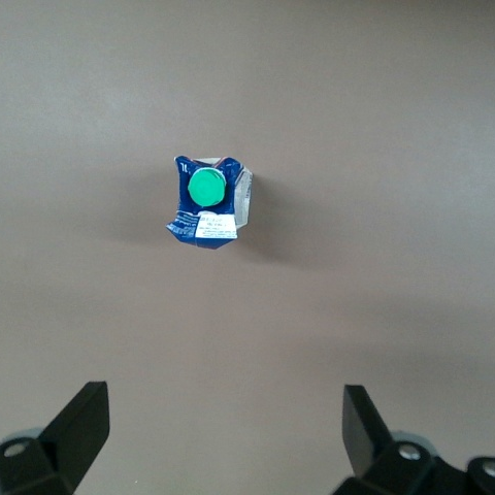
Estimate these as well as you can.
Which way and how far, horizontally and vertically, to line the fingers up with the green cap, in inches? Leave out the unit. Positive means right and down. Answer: [-1.2, -3.6]
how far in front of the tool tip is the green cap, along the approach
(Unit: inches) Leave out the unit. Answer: 7.5
